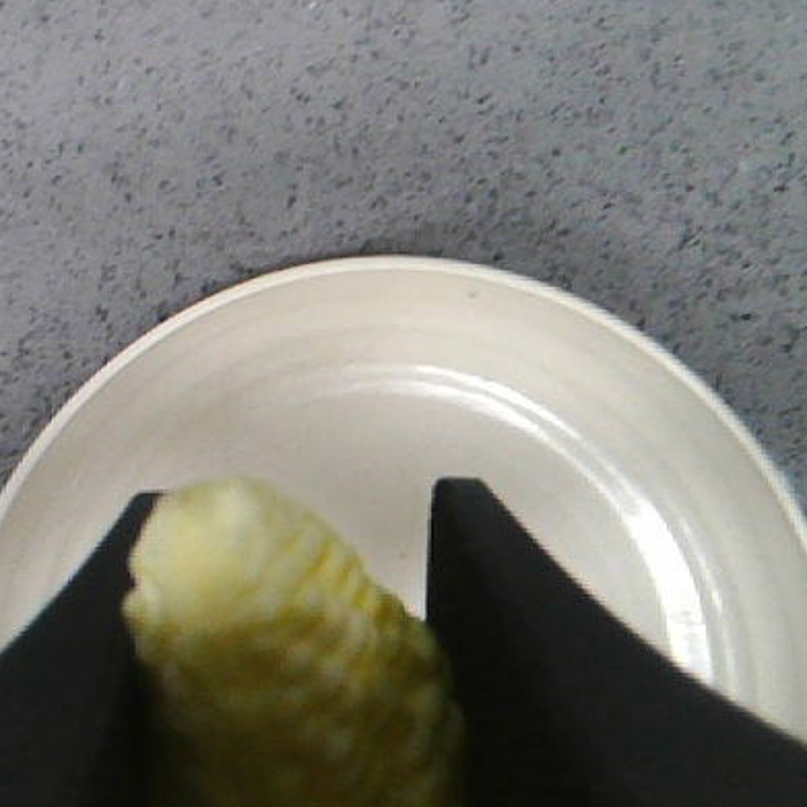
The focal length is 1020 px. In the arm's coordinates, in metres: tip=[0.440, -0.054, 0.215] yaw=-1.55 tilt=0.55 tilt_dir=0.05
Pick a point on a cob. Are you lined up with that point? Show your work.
Cob: at (287, 653)
Going straight down, the gripper lands at: (308, 548)
Gap right in the image ≈ -0.002 m
Gap up in the image ≈ -0.006 m
Image right, in the arm's axes = (cos(yaw), sin(yaw)) = (cos(-1.55), sin(-1.55)) = (0.021, -1.000)
Image up, in the arm's axes = (-sin(yaw), cos(yaw)) = (1.000, 0.021)
Move = gap right × image right + gap up × image up = -0.002 × (0.021, -1.000) + (-0.006) × (1.000, 0.021) = (-0.006, 0.002) m
Goal = tip + move = (0.440, -0.054) + (-0.006, 0.002) = (0.434, -0.052) m
Distance to move = √((-0.006)² + 0.002²) = 0.006 m
Lined up (within 0.02 m)? 0.006 < 0.02, so yes
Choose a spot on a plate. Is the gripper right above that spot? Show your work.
Plate: at (554, 405)
Going straight down, the gripper lands at: (308, 548)
Gap right in the image ≈ 0.060 m
Gap up in the image ≈ 0.025 m
Image right, in the arm's axes = (cos(yaw), sin(yaw)) = (cos(-1.55), sin(-1.55)) = (0.021, -1.000)
Image up, in the arm's axes = (-sin(yaw), cos(yaw)) = (1.000, 0.021)
Move = gap right × image right + gap up × image up = 0.060 × (0.021, -1.000) + 0.025 × (1.000, 0.021) = (0.026, -0.059) m
Goal = tip + move = (0.440, -0.054) + (0.026, -0.059) = (0.466, -0.113) m
Distance to move = √(0.026² + (-0.059)²) = 0.064 m
Lined up (within 0.02 m)? 0.064 ≥ 0.02, so no
